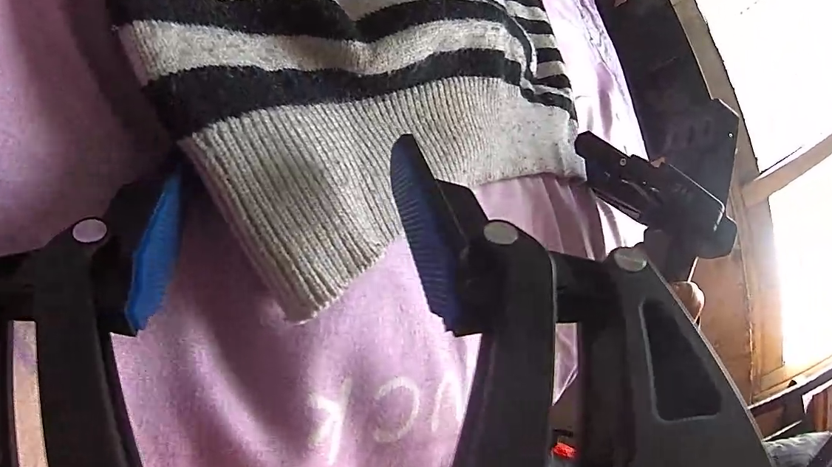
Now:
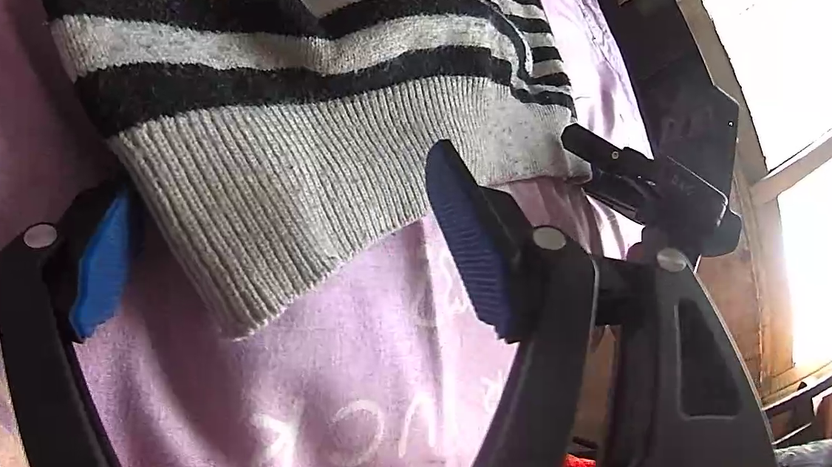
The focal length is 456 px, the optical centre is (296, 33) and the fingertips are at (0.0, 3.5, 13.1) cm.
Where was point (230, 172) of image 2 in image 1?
[289, 168]
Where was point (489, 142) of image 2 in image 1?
[502, 138]
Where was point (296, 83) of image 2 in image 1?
[335, 83]
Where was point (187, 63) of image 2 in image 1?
[244, 66]
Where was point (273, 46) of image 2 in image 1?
[315, 48]
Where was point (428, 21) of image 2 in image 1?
[451, 25]
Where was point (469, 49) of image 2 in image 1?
[486, 51]
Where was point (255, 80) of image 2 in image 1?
[299, 80]
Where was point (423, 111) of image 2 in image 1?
[445, 110]
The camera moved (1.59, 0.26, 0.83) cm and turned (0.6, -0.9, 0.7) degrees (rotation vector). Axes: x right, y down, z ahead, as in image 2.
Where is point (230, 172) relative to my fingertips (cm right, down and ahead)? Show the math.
Match in image 1: (289, 168)
Lens distortion: small
Corrected for the turn = (289, 168) rotated by (-0.6, 0.9, -0.7) degrees = (298, 173)
Disparity in x = 298 − 230 = 68 px
Pixels from centre = 298 − 296 = 2 px
Depth = (focal length × move right − pixels from centre × move ahead) / disparity = (456 × 1.59 − 2 × 0.83) / 68 = (725.04 − 1.66) / 68 = 723.38 / 68 = 10.6 cm
Right of the camera ≈ -1.6 cm
Down from the camera ≈ 3.4 cm
From the fingertips = (right, down, depth) − fingertips = (-1.6, 3.4, 10.6) − (0.0, 3.5, 13.1) = (-1.6, -0.1, -2.5) cm
Between the fingers? yes
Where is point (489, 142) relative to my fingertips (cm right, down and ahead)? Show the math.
Match in image 1: (502, 138)
Lens distortion: too large to triangulate
Depth ≈ 19.6 cm
Right of the camera ≈ 9.1 cm
Down from the camera ≈ 5.1 cm
From the fingertips = (right, down, depth) − fingertips = (9.1, 5.1, 19.6) − (0.0, 3.5, 13.1) = (9.1, 1.6, 6.5) cm
Between the fingers? no
